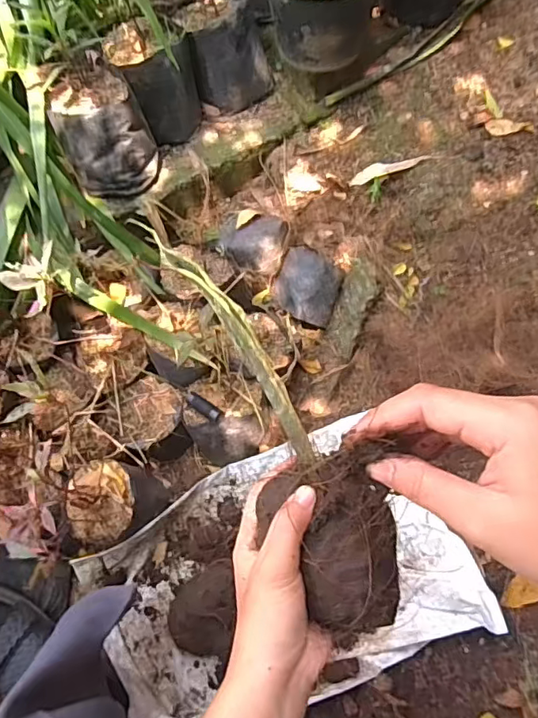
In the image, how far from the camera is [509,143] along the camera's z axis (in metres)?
0.828

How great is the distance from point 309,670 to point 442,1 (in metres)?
0.950

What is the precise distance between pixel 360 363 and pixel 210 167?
38.9 cm

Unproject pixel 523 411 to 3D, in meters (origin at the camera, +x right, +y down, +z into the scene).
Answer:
(0.103, 0.022, 0.220)

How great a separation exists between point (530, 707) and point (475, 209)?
66.7cm

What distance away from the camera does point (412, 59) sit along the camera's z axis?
876 millimetres

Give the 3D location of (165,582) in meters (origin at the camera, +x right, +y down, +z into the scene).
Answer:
(-0.152, 0.327, 0.778)

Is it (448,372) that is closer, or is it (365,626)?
(365,626)

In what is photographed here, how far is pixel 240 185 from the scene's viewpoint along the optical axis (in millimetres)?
919

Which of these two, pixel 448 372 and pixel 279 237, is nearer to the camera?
pixel 448 372

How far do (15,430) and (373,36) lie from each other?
2.729ft

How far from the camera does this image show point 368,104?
2.871ft

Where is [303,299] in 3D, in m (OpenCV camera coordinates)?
(0.050, -0.087, 0.802)

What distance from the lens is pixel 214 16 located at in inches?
32.67

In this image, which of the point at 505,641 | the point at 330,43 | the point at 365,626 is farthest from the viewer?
the point at 330,43

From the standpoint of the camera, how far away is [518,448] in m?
0.216

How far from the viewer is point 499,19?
918mm

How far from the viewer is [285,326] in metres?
0.793

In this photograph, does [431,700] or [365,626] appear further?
[431,700]

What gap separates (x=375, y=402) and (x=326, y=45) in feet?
1.717

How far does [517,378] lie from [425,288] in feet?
0.652

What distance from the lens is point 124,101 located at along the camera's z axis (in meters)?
0.718

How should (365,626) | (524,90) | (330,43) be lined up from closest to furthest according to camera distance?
(365,626), (330,43), (524,90)
